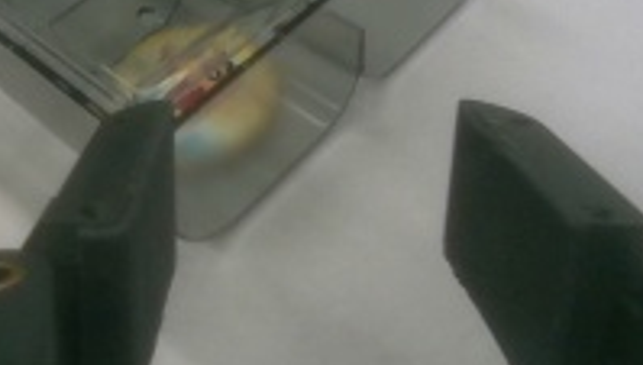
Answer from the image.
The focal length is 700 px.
As seen in the photo, which lies farther from the camera: the point at <437, 40> or the point at <334, 347>?
point at <437, 40>
What's the difference between how far the point at <318, 46> is and how far the point at <85, 227> is from the camera in centimeters?
7.8
How long would a straight line from the point at <547, 98> to the point at <198, 321> be in centimeters?
10.1
